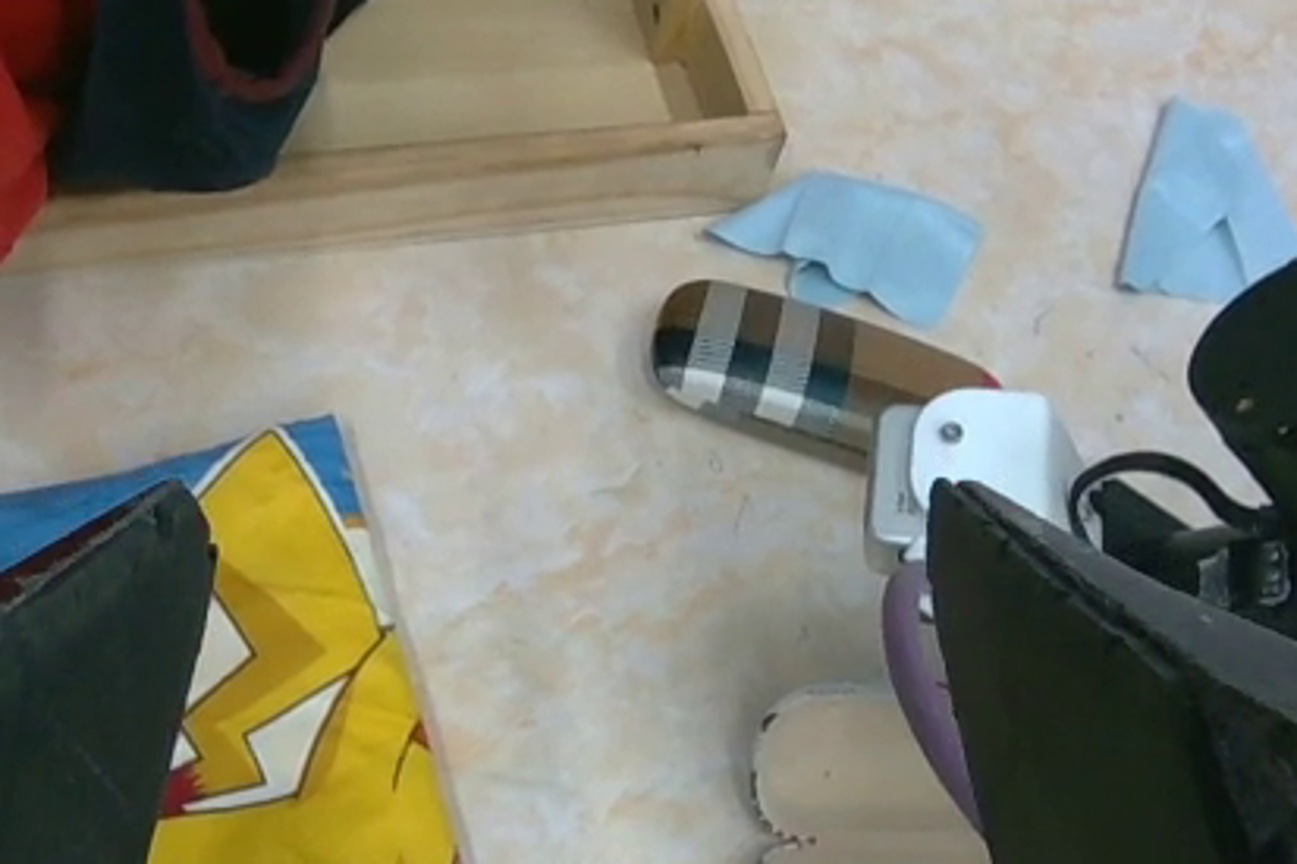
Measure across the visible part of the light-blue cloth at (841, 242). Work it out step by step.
Physical span ≈ 12.0 cm
Edges: (727, 217), (966, 270)
Apparent span = √((966 - 727)² + (270 - 217)²) = 245 px
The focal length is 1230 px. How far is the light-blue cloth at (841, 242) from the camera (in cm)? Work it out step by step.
Distance = focal length · physical span / apparent span = 1230 · 12.0 / 245 = 60.2 cm
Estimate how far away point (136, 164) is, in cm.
44.1
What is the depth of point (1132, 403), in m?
0.572
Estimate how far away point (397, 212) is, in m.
0.546
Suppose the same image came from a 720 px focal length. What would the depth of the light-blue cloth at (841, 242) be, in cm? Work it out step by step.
Distance = focal length · physical span / apparent span = 720 · 12.0 / 245 = 35.3 cm
